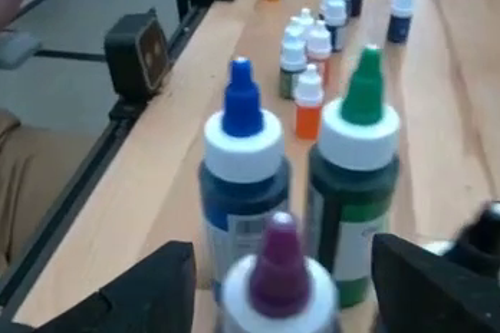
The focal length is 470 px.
If I want to set a napkin beside the green-tipped bottle seen at (x=355, y=152) on the side facing the blue-tipped bottle seen at (x=243, y=171), which side of the green-tipped bottle seen at (x=355, y=152) is that in the image, left or right?
A) right
B) left
B
Viewed upside down, would the blue-tipped bottle seen at (x=243, y=171) look lower in the photo than the food coloring bottle seen at (x=278, y=327)?
A) yes
B) no
A
Would the left-right distance between the food coloring bottle seen at (x=278, y=327) and the green-tipped bottle seen at (x=355, y=152) start shrinking if the food coloring bottle seen at (x=278, y=327) rolled toward the left of the picture?
A) yes
B) no
B
